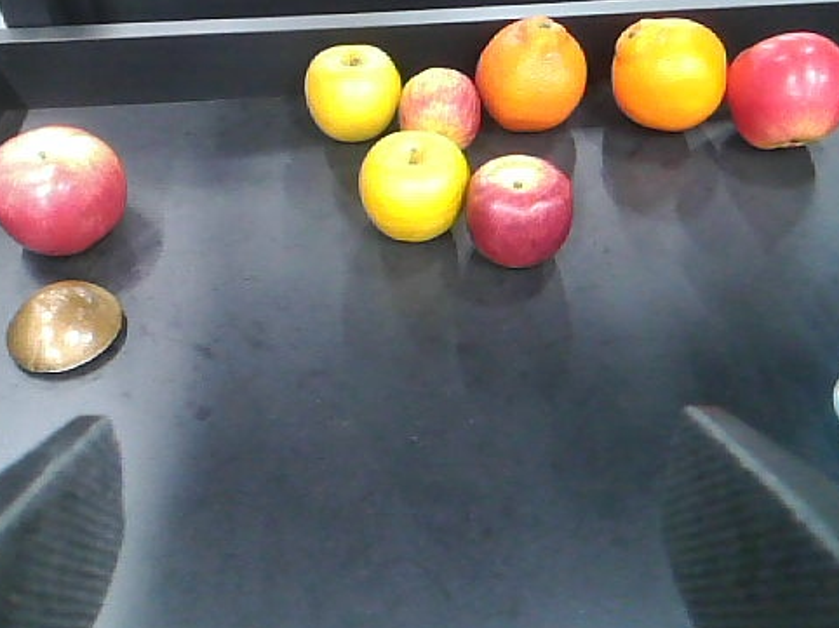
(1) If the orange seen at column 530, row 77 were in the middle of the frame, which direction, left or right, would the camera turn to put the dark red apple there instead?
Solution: Right.
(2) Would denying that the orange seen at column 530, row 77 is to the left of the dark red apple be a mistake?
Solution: Yes.
